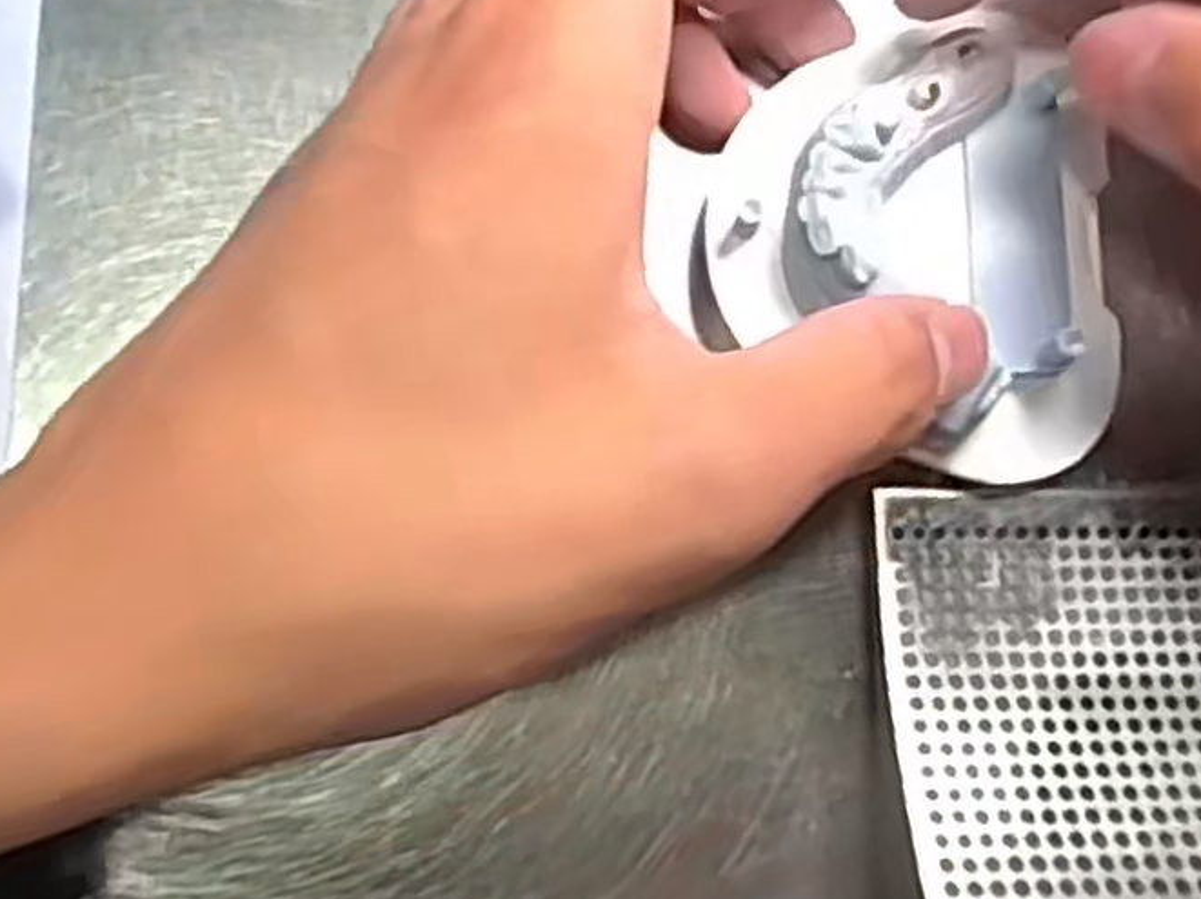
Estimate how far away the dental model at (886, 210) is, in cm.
20.5
